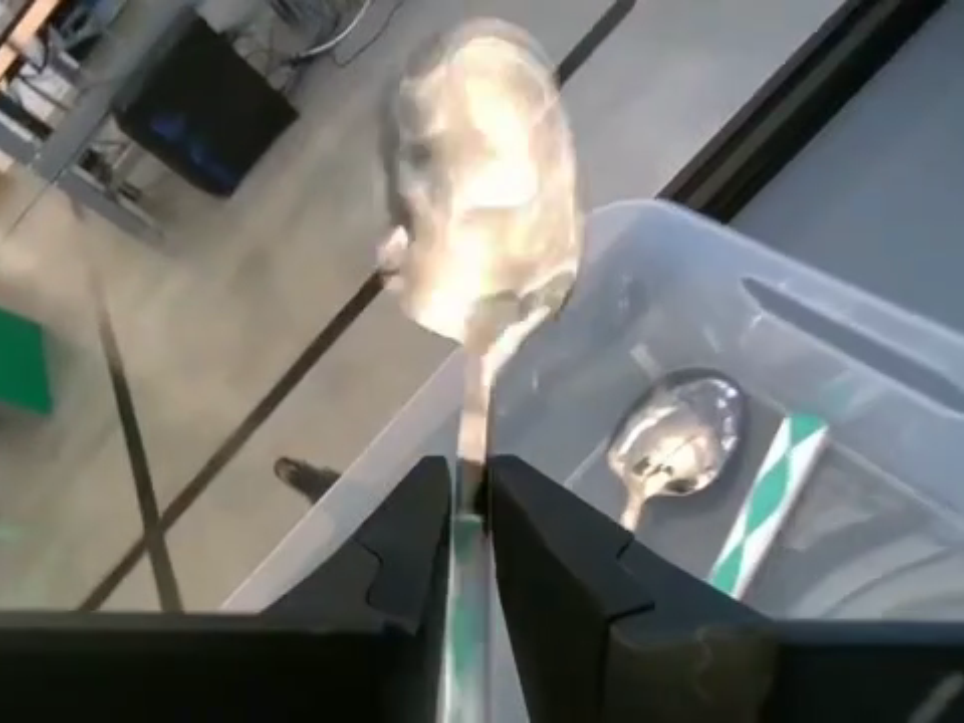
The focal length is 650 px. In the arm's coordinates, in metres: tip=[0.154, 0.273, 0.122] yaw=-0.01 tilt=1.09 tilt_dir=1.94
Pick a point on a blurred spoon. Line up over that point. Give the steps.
Blurred spoon: at (478, 181)
Spot straight below the gripper: (685, 627)
Gap right in the picture ~ 0.020 m (measured parallel to the ground, though from here the point appears left of the landing spot)
Gap up in the picture ~ 0.038 m
Picture right, in the arm's axes = (cos(yaw), sin(yaw)) = (cos(-0.01), sin(-0.01)) = (1.000, -0.010)
Picture up, in the arm's axes = (-sin(yaw), cos(yaw)) = (0.010, 1.000)
Move = gap right * picture right + gap up * picture up = 0.020 * (1.000, -0.010) + 0.038 * (0.010, 1.000) = (0.020, 0.038) m
Target = tip + move = (0.154, 0.273) + (0.020, 0.038) = (0.174, 0.311) m
Length of the move = sqrt(0.020**2 + 0.038**2) = 0.043 m
Lined up to begin with (within 0.02 m)? 0.043 >= 0.02, so no
